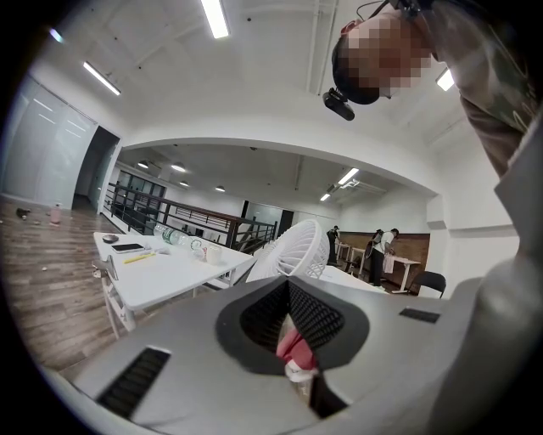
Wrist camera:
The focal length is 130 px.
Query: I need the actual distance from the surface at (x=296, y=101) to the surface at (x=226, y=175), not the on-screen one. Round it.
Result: approx. 4.6 metres
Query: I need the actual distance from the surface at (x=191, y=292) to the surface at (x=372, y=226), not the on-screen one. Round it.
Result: approx. 5.0 metres
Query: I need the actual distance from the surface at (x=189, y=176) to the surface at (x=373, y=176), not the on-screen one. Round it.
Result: approx. 7.9 metres
